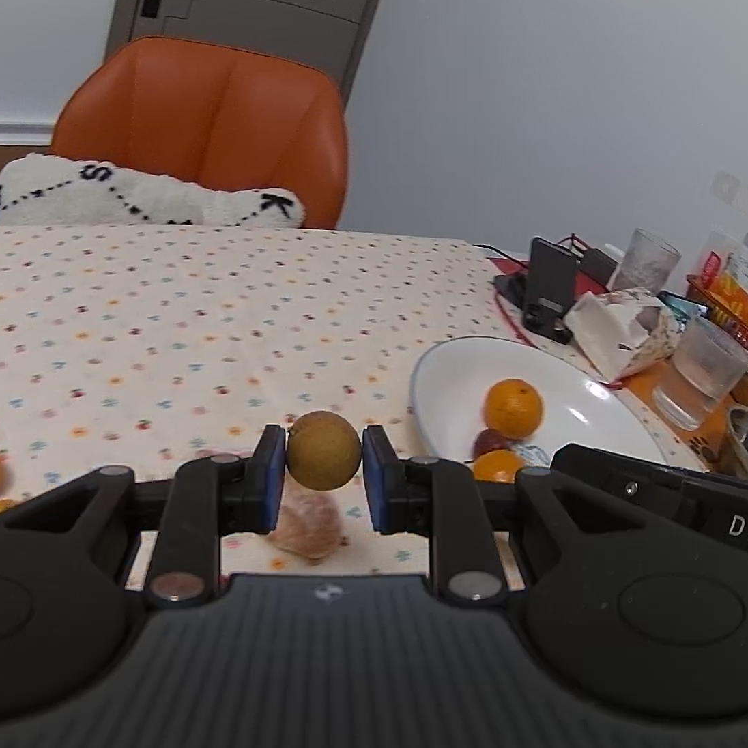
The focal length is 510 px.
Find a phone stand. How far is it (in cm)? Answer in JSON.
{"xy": [551, 284], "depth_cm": 52.9}
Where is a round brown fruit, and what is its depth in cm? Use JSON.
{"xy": [323, 448], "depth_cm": 14.3}
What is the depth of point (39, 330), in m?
0.30
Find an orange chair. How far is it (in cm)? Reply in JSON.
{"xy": [209, 134], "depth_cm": 79.1}
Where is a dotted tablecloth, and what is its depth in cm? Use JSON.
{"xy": [127, 339], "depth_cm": 32.7}
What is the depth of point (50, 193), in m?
0.64
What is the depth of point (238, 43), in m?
1.50
